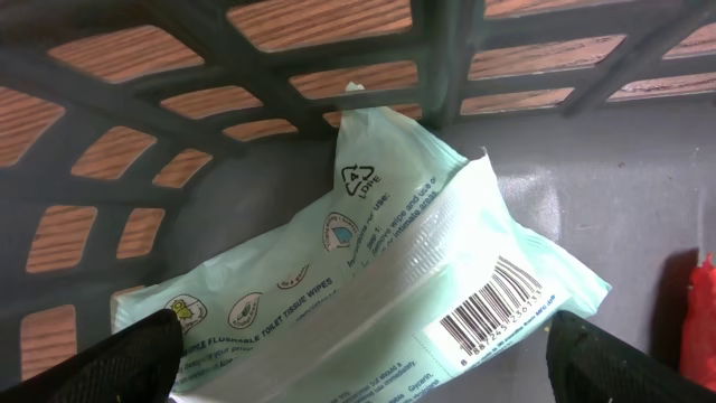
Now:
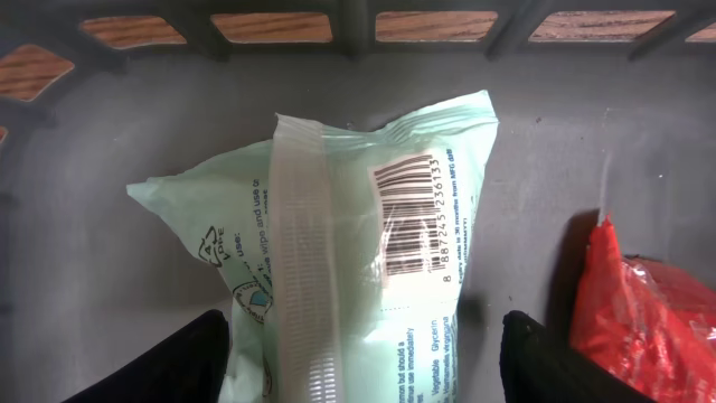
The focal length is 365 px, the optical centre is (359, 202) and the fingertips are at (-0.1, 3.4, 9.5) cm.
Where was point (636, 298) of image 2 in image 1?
out of view
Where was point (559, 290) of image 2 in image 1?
[662, 334]
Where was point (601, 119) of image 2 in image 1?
[689, 159]
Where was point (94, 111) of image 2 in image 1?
[222, 187]
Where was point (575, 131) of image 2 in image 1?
[662, 172]
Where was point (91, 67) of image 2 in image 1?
[223, 156]
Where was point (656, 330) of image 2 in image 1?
out of view
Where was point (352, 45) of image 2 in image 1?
[439, 121]
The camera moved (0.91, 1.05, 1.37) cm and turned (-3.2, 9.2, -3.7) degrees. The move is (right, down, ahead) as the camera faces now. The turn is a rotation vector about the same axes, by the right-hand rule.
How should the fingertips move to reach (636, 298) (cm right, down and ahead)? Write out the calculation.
Match in image 1: out of view, so can't triangulate
Depth by eye ≈ 8.3 cm
Right of the camera = (x - centre x) * depth / focal length = (636 - 359) * 8.3 / 365 = 6.3 cm
Down from the camera = (y - centre y) * depth / focal length = (298 - 202) * 8.3 / 365 = 2.2 cm
From the fingertips = (right, down, depth) - fingertips = (6.3, 2.2, 8.3) - (-0.1, 3.4, 9.5) = (6.4, -1.2, -1.2) cm
Would closing now pinch that exact spot? no
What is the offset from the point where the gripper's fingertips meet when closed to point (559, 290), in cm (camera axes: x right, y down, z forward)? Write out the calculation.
Match in image 1: (662, 334)
Lens distortion: small
Corrected for the turn = (662, 334) rotated by (3.2, -9.2, 3.7) degrees = (563, 314)
Parallax in y = 314 - 290 = 24 px
Pixels from centre = 314 - 202 = 112 px
Depth = (focal length * move down - pixels from centre * move ahead) / parallax = (365 * 1.05 - 112 * 1.37) / 24 = (383.25 - 153.44) / 24 = 229.81 / 24 = 9.6 cm
Right of the camera = (x - centre x) * depth / focal length = (559 - 359) * 9.6 / 365 = 5.3 cm
Down from the camera = (y - centre y) * depth / focal length = (290 - 202) * 9.6 / 365 = 2.3 cm
From the fingertips = (right, down, depth) - fingertips = (5.3, 2.3, 9.6) - (-0.1, 3.4, 9.5) = (5.4, -1.1, 0.1) cm
Would closing now pinch that exact spot? no
